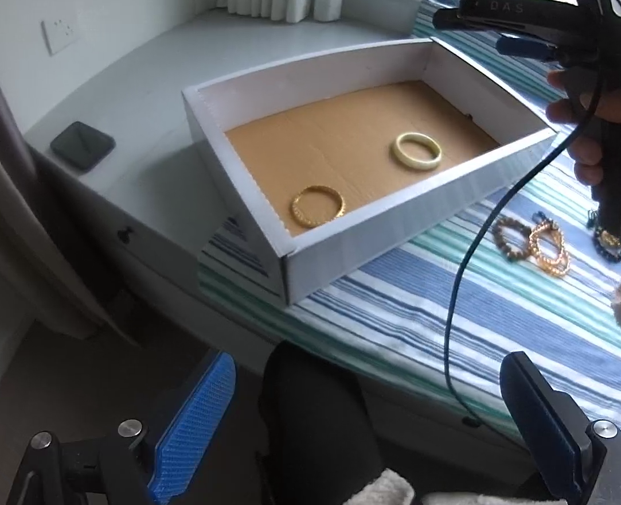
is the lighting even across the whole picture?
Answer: no, the lower left is quite dark while the tabletop is brighter.
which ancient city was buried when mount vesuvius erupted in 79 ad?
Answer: pompeii was buried by the eruption, along with nearby herculaneum.
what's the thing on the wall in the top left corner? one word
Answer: outlet
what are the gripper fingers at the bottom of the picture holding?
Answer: they aren't holding anything, they're open and empty.
From this vantage point, how far off is the spot at pixel (x=260, y=273)? Give it in cm. Number only.
Answer: 38.9
If you stretched a string from the striped bedspread near (x=414, y=314) straight to the white box near (x=386, y=236), how long would it be? Give it in cm. Number only.
Answer: 8.9
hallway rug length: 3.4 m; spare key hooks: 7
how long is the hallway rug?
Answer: the hallway rug is 3.4 m long.
Which is farther from the spot the photo was taken from, the dark phone-like slab near (x=83, y=144) or the white box near (x=386, y=236)?
Answer: dark phone-like slab
From this vantage point, how far off is the striped bedspread near (x=414, y=314)? Give it in cm. Number only.
Answer: 36.3
